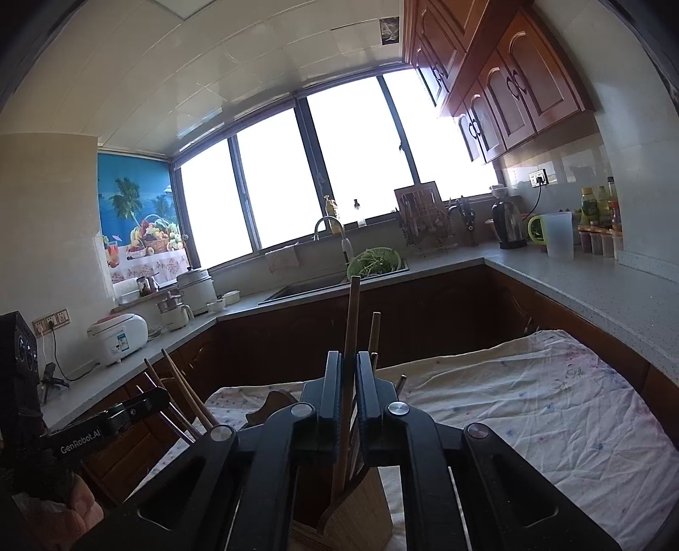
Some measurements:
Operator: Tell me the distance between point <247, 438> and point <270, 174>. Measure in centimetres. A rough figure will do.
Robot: 218 centimetres or so.
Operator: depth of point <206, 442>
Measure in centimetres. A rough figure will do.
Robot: Looks like 6 centimetres.
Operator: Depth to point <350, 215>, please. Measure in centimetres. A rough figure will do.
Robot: Its depth is about 181 centimetres.
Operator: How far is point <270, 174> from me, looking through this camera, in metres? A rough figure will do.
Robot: Roughly 1.92 metres.
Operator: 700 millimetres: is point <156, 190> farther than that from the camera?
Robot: Yes.
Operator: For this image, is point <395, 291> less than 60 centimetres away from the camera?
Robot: No.
